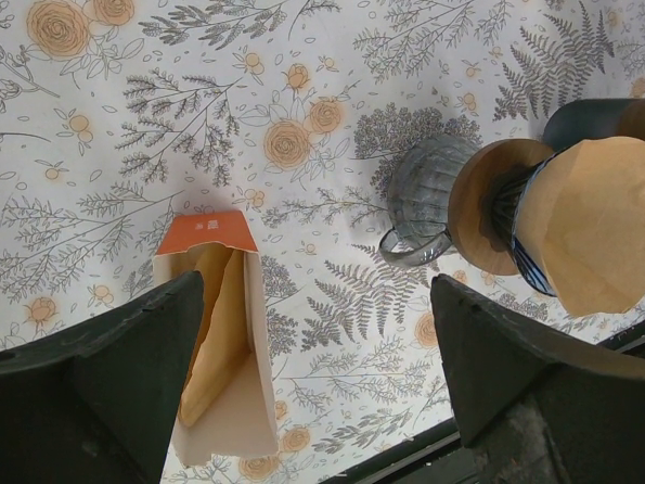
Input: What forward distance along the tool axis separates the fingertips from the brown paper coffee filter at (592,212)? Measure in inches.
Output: Still 4.1in.
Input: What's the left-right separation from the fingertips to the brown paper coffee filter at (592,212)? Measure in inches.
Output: Best guess: 7.0in right.
